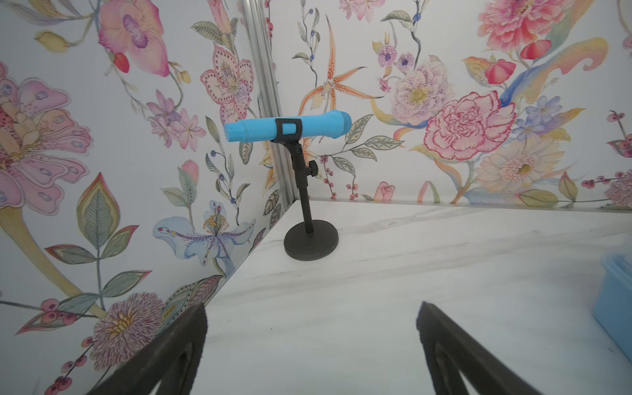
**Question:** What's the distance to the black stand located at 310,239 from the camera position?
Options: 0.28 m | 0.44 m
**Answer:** 0.44 m

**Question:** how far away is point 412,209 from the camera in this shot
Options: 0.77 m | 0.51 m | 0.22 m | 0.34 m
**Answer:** 0.51 m

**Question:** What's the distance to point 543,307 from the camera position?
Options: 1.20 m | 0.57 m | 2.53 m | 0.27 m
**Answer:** 0.27 m

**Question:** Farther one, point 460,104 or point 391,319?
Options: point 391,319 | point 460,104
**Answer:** point 460,104

